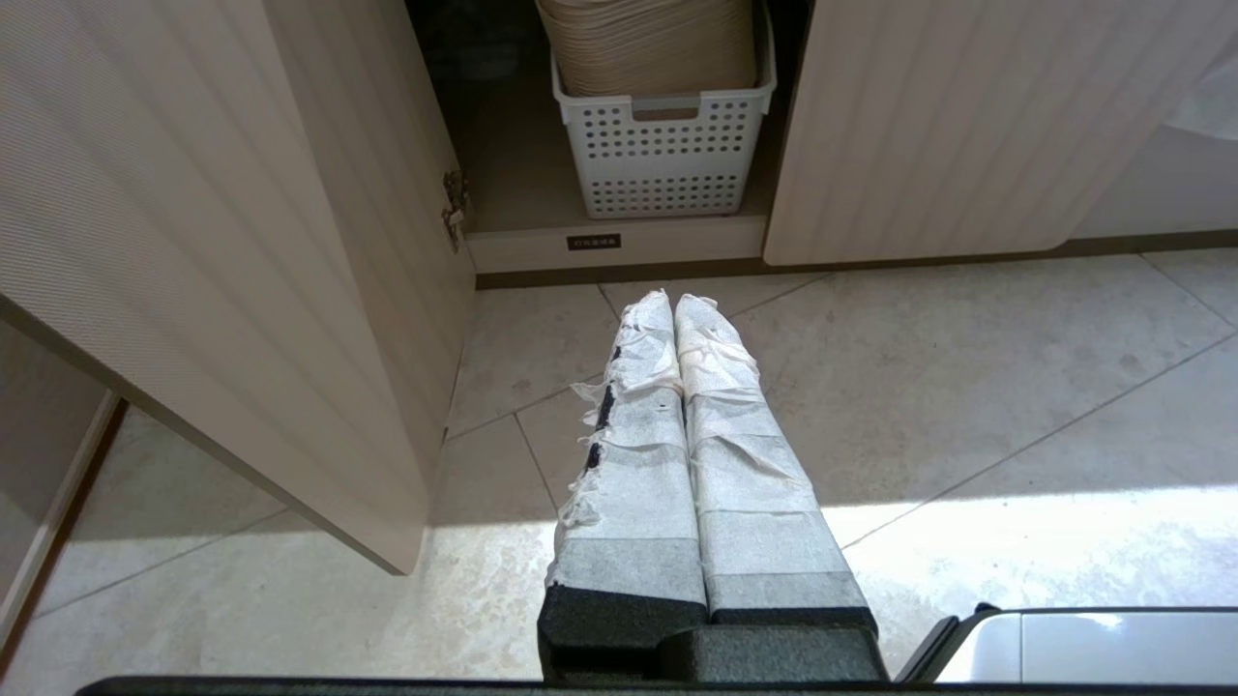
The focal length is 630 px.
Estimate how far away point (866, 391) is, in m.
0.816
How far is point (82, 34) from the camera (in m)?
0.305
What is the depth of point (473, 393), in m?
0.845
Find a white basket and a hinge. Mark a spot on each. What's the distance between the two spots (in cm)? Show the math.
White basket: pixel (660, 167), depth: about 81.6 cm
Hinge: pixel (453, 180), depth: about 78.9 cm
Offset across the image: about 26.2 cm
Depth offset = 81.6 - 78.9 = 2.7 cm
Total distance = sqrt(offset across the image^2 + depth offset^2) = sqrt(26.2^2 + 2.7^2) = 26.3 cm
